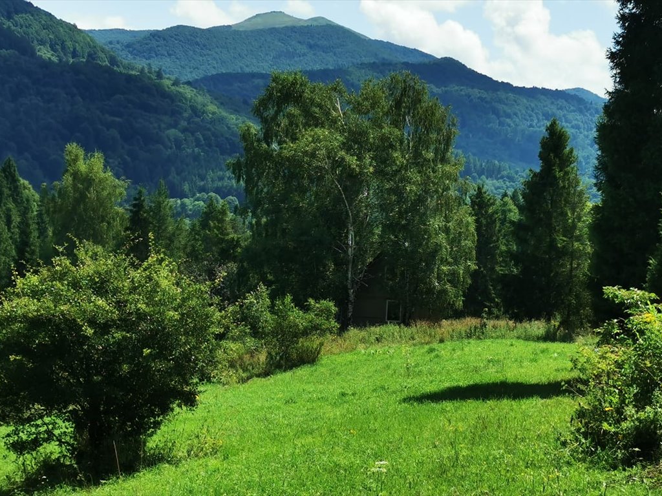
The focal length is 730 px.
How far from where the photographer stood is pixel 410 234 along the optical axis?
38.1 meters

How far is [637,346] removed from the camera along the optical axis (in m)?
8.42

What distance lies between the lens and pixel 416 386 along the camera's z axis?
1665 centimetres

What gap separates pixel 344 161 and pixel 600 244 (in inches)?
876

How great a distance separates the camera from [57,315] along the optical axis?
11.8 meters

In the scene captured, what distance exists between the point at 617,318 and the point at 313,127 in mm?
27519

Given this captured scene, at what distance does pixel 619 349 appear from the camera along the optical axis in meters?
8.96

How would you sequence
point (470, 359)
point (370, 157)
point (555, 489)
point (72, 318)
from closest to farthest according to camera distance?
1. point (555, 489)
2. point (72, 318)
3. point (470, 359)
4. point (370, 157)

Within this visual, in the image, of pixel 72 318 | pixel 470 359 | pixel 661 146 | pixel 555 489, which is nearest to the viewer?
pixel 555 489

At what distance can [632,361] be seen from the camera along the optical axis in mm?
8365

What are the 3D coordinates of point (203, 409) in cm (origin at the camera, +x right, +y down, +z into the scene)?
(-311, 399, 1841)

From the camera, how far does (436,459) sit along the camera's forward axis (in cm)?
865

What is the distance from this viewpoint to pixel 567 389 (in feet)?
43.9

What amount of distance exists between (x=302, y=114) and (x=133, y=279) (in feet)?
97.1

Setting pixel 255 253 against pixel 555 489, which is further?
pixel 255 253

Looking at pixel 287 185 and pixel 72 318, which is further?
pixel 287 185

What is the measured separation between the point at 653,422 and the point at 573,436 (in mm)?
1138

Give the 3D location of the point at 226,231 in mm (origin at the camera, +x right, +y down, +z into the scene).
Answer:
(-11235, -1795, 81060)

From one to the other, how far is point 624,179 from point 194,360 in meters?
9.85

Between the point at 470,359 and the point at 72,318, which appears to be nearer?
the point at 72,318

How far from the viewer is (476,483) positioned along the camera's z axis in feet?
24.3

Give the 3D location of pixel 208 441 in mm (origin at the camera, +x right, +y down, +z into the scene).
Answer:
(-2047, 3269, 12607)

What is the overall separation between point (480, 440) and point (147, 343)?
5644 millimetres
